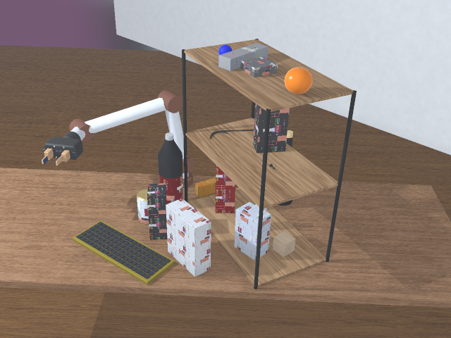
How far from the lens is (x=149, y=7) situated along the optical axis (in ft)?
20.18

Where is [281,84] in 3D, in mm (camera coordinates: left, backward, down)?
(-158, -1480, -237)

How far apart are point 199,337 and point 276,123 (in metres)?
1.35

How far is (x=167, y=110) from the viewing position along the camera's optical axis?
194.5 cm

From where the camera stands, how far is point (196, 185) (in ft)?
6.79

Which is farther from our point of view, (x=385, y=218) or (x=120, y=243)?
(x=385, y=218)

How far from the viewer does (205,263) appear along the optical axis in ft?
5.54

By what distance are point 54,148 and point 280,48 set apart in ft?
11.81

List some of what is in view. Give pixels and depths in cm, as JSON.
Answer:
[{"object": "box", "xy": [250, 230], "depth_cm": 170.9}]

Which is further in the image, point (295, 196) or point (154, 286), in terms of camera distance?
point (154, 286)

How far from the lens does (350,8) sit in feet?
14.39

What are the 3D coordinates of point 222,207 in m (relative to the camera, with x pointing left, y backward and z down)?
(0.012, -1.961, 0.143)

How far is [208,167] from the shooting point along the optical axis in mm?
3986

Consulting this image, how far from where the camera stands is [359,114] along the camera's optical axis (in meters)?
4.70

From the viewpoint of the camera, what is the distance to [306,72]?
4.562 ft

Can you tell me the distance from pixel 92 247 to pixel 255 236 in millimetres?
553

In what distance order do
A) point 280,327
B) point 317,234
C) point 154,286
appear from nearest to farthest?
1. point 154,286
2. point 317,234
3. point 280,327

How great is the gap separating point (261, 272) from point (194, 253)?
0.23 m
